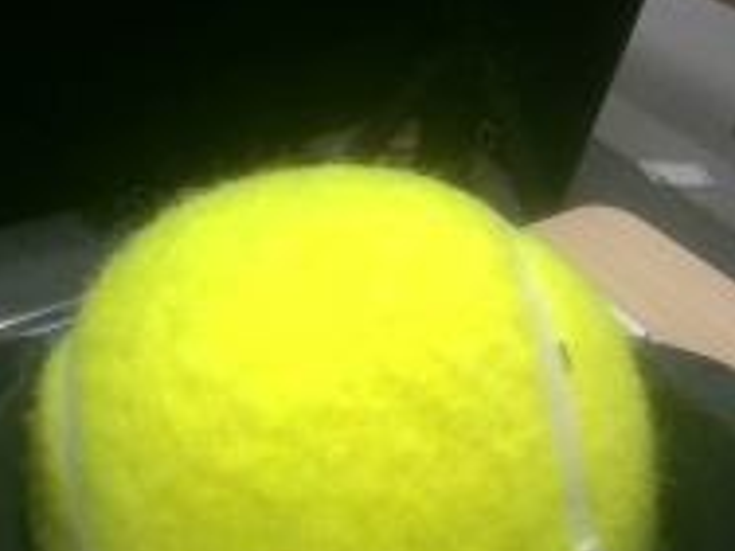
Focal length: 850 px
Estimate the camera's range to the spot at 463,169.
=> 1.58 meters
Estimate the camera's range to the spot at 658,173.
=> 1.88 meters
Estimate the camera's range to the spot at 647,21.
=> 2.51 meters
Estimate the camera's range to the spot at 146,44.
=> 1.26 meters
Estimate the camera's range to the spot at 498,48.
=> 1.45 meters
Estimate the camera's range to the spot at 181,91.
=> 1.35 meters
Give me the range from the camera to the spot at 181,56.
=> 1.31 meters
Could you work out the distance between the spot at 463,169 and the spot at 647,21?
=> 1.21 meters
